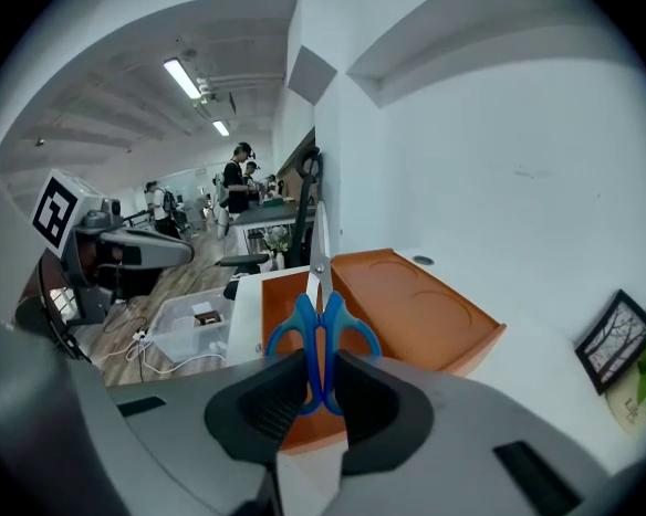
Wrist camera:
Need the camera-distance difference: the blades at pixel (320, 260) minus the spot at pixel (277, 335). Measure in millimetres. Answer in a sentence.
The blades at pixel (320, 260) sit 22mm further back.
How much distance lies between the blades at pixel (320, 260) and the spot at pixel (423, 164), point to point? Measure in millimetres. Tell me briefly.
Straight line: 646mm.
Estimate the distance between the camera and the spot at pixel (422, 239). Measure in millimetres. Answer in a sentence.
It's about 609mm away.
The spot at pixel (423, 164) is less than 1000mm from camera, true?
yes
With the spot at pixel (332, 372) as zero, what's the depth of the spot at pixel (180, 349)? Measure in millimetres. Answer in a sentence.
Depth difference is 829mm.
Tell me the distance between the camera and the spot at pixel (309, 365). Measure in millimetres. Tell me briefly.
Approximately 98mm.
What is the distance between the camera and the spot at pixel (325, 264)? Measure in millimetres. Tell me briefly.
Estimated at 133mm.
